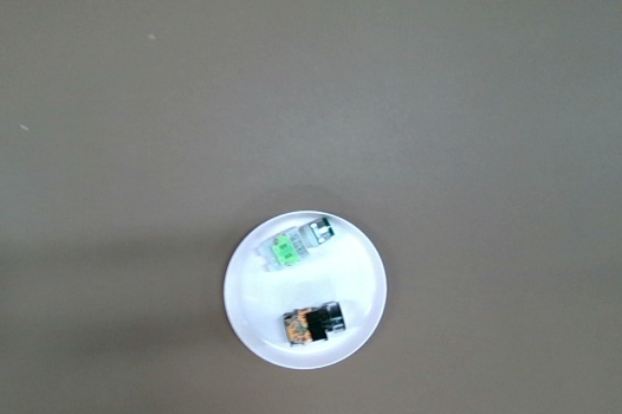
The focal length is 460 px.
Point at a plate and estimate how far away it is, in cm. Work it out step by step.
Pixel: (342, 271)
Endpoints: (224, 289), (386, 289)
Size in pixels = 386 - 224 = 162 px
Actual size ≈ 18.4 cm
Depth = focal length * actual size / size in pixels = 460 * 18.4 / 162 = 52.2 cm
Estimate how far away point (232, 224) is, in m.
0.517
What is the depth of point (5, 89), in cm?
47.5
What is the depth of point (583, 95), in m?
0.514
